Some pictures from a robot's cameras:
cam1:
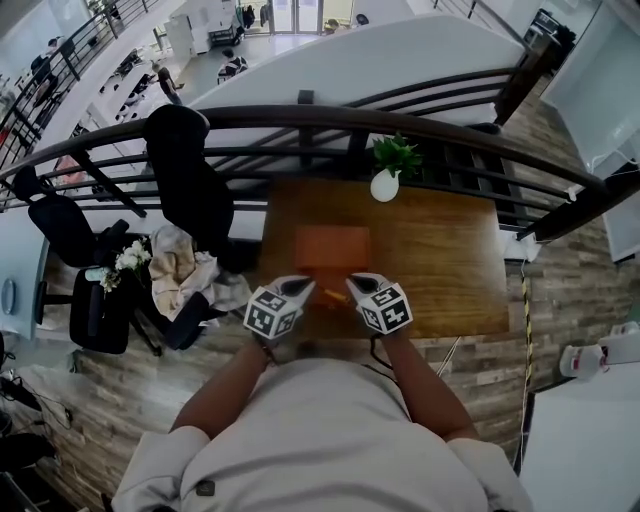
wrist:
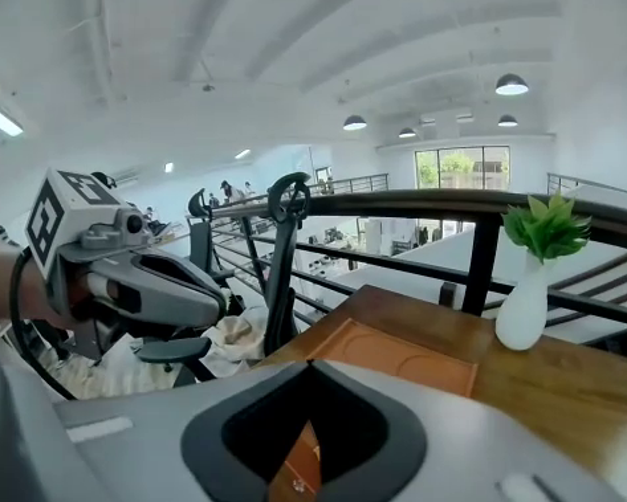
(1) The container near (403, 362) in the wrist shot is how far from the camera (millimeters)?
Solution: 285 millimetres
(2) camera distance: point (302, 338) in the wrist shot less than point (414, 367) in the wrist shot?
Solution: No
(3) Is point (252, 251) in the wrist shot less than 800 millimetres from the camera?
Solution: No
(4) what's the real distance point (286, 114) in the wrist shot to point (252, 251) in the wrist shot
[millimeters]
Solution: 4808 millimetres
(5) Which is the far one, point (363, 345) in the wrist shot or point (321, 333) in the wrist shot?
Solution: Point (321, 333) in the wrist shot
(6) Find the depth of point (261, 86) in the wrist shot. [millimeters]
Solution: 4062 millimetres
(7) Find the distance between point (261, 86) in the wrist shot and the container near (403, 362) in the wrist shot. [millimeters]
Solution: 5802 millimetres
